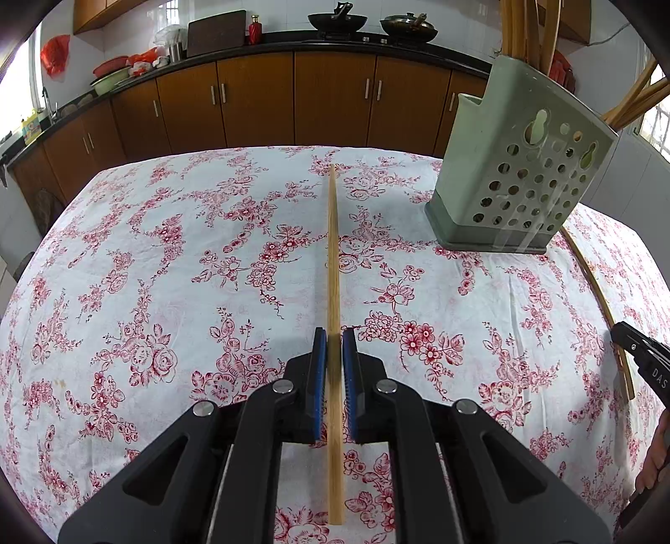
Compute the norm of the vector from the bamboo chopstick near (x=333, y=260) to the floral worktop near (x=176, y=268). In inches, please. Roughly is fine. Answer in a sentence. The distance of the bamboo chopstick near (x=333, y=260) from the floral worktop near (x=176, y=268) is about 4 in.
Depth estimate for the bamboo chopstick near (x=333, y=260), please. In inches, please. Roughly is fine. Answer in a sentence. Seen from the camera, the bamboo chopstick near (x=333, y=260) lies at a depth of 6 in.
Depth estimate for the floral worktop near (x=176, y=268), please. In inches, please. Roughly is fine. Answer in a sentence. The floral worktop near (x=176, y=268) appears at a camera distance of 6 in.
What's the as-the-crow-flies distance from pixel (x=364, y=239) to pixel (x=371, y=128) in inches? Roughly is fine. Tell me briefly. The estimated distance from pixel (x=371, y=128) to pixel (x=364, y=239) is 46 in.
I'd like the distance from the camera to pixel (x=366, y=108). In inches, please. Roughly is fine. Tell me briefly. The camera sees pixel (x=366, y=108) at a depth of 41 in.
